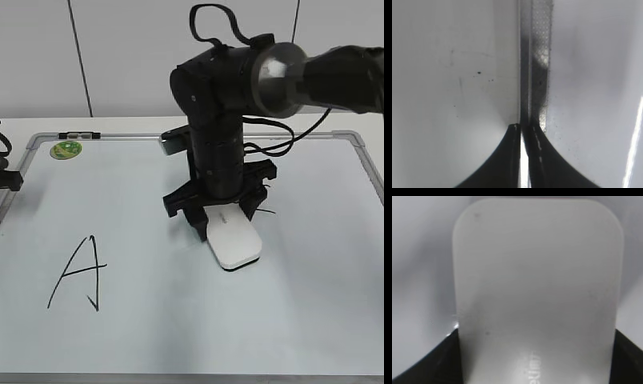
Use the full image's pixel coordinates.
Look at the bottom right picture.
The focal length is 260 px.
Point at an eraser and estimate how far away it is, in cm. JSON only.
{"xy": [536, 294], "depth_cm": 9.6}
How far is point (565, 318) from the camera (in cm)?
9.8
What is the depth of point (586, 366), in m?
0.10
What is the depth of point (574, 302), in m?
0.10
